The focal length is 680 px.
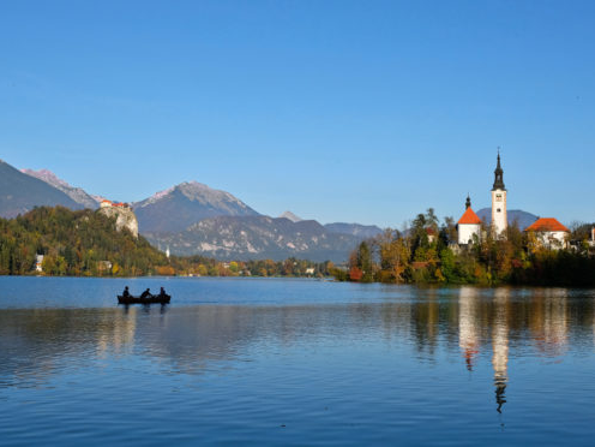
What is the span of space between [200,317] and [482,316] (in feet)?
96.7

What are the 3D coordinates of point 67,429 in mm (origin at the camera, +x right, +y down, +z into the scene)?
(-7584, 6796, 22127)

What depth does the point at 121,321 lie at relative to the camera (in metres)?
64.2

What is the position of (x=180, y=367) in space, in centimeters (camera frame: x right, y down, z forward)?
(-617, 757, 3563)

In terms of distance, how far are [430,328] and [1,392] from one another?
39.4 meters

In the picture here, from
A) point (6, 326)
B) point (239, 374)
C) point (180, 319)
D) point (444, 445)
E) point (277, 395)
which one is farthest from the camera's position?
point (180, 319)

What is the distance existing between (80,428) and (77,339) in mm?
26502

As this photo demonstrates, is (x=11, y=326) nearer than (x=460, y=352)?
No

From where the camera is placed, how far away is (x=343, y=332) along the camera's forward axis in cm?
5592

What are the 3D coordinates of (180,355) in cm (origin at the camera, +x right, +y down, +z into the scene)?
(-700, 786, 4038)

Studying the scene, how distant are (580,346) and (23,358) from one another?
1399 inches

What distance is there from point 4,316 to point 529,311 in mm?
57363

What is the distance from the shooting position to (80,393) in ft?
91.8

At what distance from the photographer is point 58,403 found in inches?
1024

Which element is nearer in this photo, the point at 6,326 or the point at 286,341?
the point at 286,341

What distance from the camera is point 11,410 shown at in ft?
80.6

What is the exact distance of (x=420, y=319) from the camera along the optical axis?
229ft

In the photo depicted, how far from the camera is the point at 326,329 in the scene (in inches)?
2290

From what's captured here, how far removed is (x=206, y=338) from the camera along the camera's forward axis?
50.1 metres

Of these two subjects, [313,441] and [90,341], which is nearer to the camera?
[313,441]

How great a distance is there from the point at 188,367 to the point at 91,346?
426 inches

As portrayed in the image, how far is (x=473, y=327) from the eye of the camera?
59543 mm

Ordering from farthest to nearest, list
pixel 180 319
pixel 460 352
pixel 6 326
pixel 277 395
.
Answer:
pixel 180 319 → pixel 6 326 → pixel 460 352 → pixel 277 395
